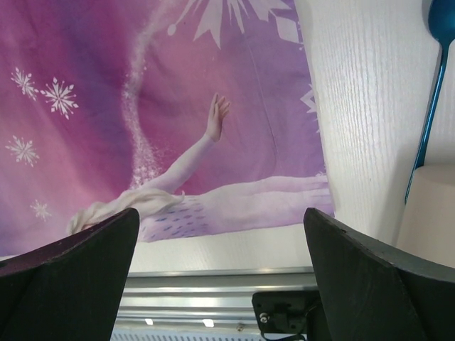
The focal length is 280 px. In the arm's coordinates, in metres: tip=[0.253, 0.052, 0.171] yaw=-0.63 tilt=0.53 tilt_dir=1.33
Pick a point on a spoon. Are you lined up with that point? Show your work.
Spoon: at (441, 15)
Going straight down, the gripper lands at: (255, 136)
Offset right in the picture ~ 0.142 m
Offset up in the picture ~ 0.109 m
Picture right, in the arm's axes = (cos(yaw), sin(yaw)) = (cos(-0.63), sin(-0.63)) = (0.808, -0.589)
Picture up, in the arm's axes = (-sin(yaw), cos(yaw)) = (0.589, 0.808)
Move = offset right * picture right + offset up * picture up = 0.142 * (0.808, -0.589) + 0.109 * (0.589, 0.808) = (0.179, 0.004) m
Target = tip + move = (0.253, 0.052) + (0.179, 0.004) = (0.432, 0.056) m
Distance to move = sqrt(0.179**2 + 0.004**2) = 0.179 m
Lined up (within 0.02 m)? 0.179 >= 0.02, so no
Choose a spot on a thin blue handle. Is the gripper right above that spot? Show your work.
Thin blue handle: at (419, 163)
Going straight down, the gripper lands at: (255, 136)
Offset right in the picture ~ 0.163 m
Offset up in the picture ~ -0.016 m
Picture right, in the arm's axes = (cos(yaw), sin(yaw)) = (cos(-0.63), sin(-0.63)) = (0.808, -0.589)
Picture up, in the arm's axes = (-sin(yaw), cos(yaw)) = (0.589, 0.808)
Move = offset right * picture right + offset up * picture up = 0.163 * (0.808, -0.589) + (-0.016) * (0.589, 0.808) = (0.122, -0.109) m
Target = tip + move = (0.253, 0.052) + (0.122, -0.109) = (0.375, -0.057) m
Distance to move = sqrt(0.122**2 + (-0.109)**2) = 0.164 m
Lined up (within 0.02 m)? 0.164 >= 0.02, so no
